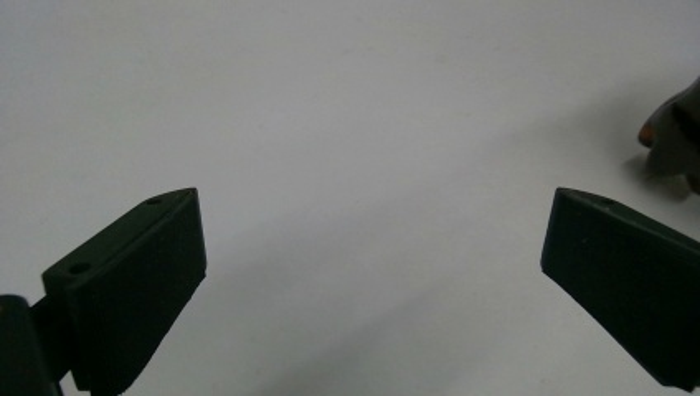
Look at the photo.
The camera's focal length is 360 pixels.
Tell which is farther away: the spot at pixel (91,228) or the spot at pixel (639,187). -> Ranking the spot at pixel (91,228) and the spot at pixel (639,187) by depth, the farther comes out as the spot at pixel (639,187).
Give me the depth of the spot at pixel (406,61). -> The distance between the lens and the spot at pixel (406,61) is 28.2 cm.
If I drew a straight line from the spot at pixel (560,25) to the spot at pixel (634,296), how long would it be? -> A string stretched from the spot at pixel (560,25) to the spot at pixel (634,296) would measure 36.3 cm.
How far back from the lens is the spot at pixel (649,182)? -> The z-distance from the camera to the spot at pixel (649,182) is 24.0 cm.
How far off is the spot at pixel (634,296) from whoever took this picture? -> The spot at pixel (634,296) has a depth from the camera of 7.3 cm.
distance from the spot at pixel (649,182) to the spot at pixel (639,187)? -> The real-world distance between the spot at pixel (649,182) and the spot at pixel (639,187) is approximately 1.1 cm.
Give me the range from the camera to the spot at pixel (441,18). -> The distance between the lens and the spot at pixel (441,18) is 32.5 cm.
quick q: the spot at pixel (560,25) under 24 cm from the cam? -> No
